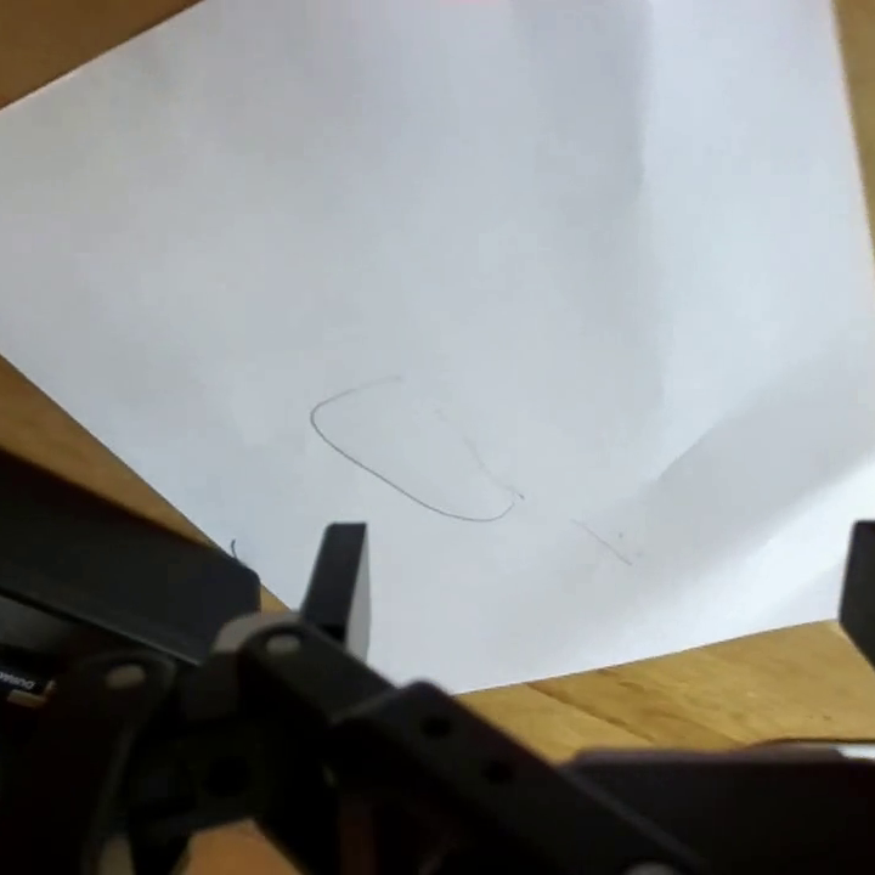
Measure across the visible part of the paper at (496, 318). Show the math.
Actual size ≈ 22.0 cm
Opposite edges: (45, 392), (871, 258)
Apparent size = sqrt((871 - 45)^2 + (392 - 258)^2) = 837 px
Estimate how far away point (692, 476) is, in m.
0.27
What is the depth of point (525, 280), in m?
0.22
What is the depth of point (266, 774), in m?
0.12
